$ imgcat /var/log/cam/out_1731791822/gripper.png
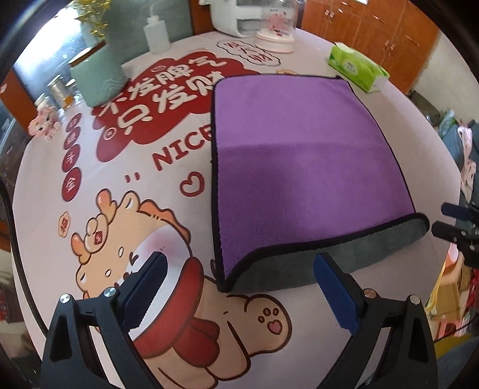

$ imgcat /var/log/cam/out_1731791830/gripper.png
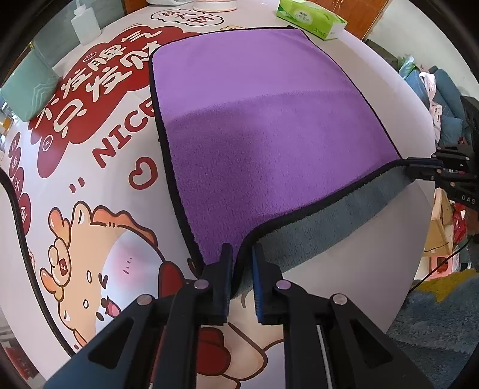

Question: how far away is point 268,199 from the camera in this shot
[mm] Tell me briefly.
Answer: I'd say 151 millimeters.

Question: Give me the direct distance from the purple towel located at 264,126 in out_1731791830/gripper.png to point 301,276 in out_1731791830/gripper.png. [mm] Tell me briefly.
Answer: Just about 142 millimeters.

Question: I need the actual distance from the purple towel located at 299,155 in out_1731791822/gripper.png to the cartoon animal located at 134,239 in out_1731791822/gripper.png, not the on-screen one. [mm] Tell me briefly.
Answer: About 216 millimeters, straight-line.

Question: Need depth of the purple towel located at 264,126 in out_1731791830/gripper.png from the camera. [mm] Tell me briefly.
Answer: The camera is 166 millimeters from the purple towel located at 264,126 in out_1731791830/gripper.png.

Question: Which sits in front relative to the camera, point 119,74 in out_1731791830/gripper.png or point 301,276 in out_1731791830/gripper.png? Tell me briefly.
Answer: point 301,276 in out_1731791830/gripper.png

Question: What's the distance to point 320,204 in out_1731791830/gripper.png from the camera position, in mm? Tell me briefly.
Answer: The camera is 151 millimeters from point 320,204 in out_1731791830/gripper.png.

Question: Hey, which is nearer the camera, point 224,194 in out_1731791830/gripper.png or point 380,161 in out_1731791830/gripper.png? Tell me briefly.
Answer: Point 224,194 in out_1731791830/gripper.png is closest.

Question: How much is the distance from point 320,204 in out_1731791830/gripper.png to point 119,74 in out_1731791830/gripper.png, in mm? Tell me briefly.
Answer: Roughly 303 millimeters in a straight line.

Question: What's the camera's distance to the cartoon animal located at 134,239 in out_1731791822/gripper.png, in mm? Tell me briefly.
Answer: The cartoon animal located at 134,239 in out_1731791822/gripper.png sits about 179 millimeters away.

